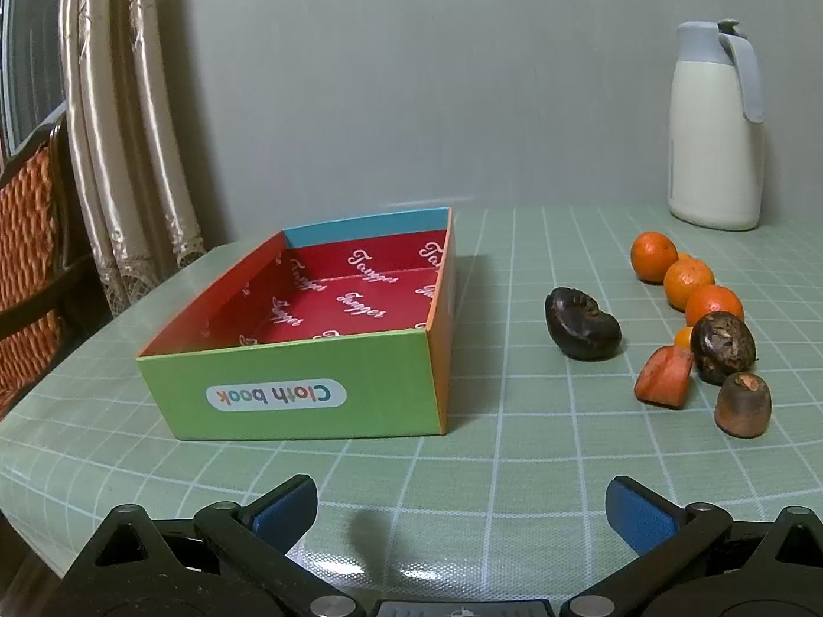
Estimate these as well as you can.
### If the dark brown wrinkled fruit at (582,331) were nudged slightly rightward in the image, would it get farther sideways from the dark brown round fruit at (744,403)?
No.

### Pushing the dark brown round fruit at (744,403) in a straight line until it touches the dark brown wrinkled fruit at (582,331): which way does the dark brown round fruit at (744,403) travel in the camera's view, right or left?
Left.

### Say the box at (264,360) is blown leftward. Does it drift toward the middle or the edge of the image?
The edge.

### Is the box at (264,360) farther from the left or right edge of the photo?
Right.

